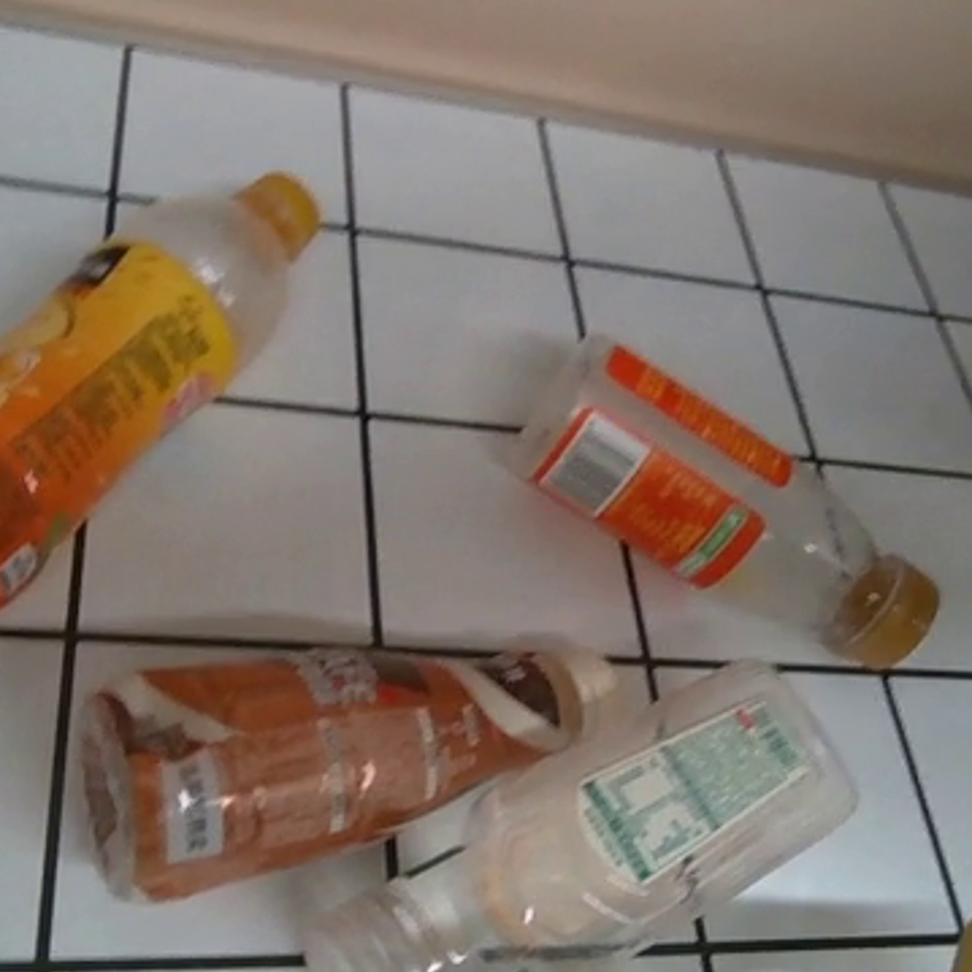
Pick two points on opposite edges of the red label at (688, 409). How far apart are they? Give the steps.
Physical size ≈ 7.5 cm
Edges: (610, 357), (790, 477)
Apparent size = √((790 - 610)² + (477 - 357)²) = 216 px
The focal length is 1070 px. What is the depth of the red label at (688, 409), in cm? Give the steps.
Distance = focal length × physical size / apparent size = 1070 × 7.5 / 216 = 37.2 cm
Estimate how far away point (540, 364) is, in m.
0.448
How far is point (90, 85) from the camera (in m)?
0.466
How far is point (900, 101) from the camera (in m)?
0.589
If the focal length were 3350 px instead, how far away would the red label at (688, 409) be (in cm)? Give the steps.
Distance = focal length × physical size / apparent size = 3350 × 7.5 / 216 = 116.3 cm
